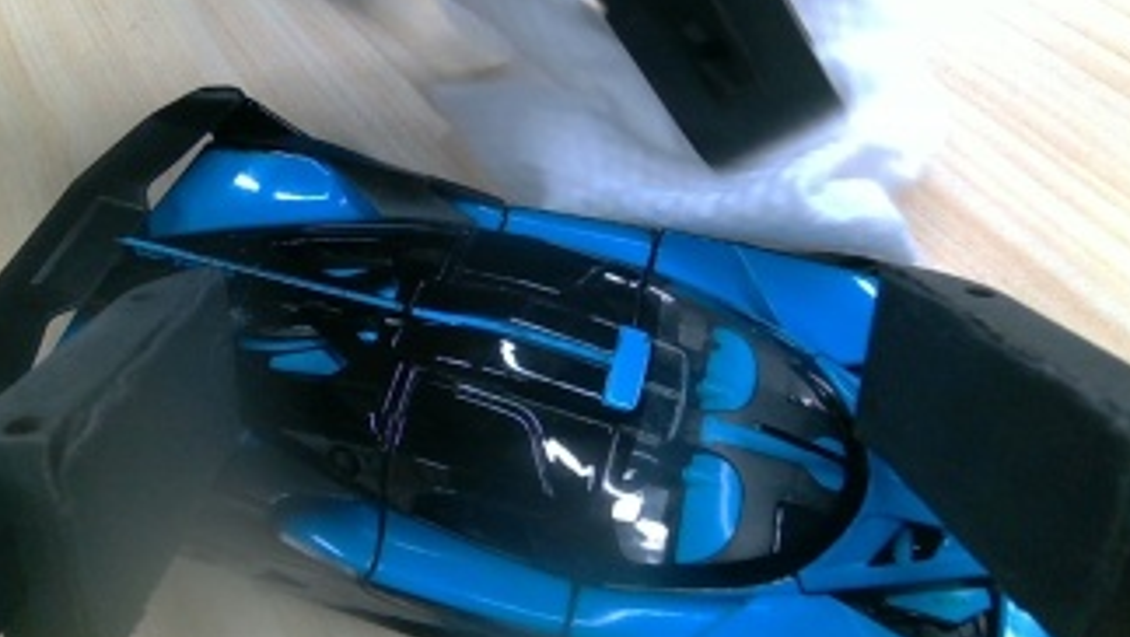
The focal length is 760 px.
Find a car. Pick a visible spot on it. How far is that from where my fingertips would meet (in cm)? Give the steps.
Where the fingertips would meet: at (541, 305), depth ≈ 11.2 cm
Car: at (551, 463), depth ≈ 9.1 cm
Ahead = object depth − fingertip depth = 9.1 − 11.2 = -2.1 cm
Right of the fingertips ≈ 0.0 cm
Down from the fingertips ≈ 1.8 cm
Distance = √(ahead² + right² + down²) = √((-2.1)² + 0.0² + 1.8²) = 2.8 cm
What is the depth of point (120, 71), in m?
0.186
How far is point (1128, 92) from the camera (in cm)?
16.2
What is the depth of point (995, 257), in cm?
14.0
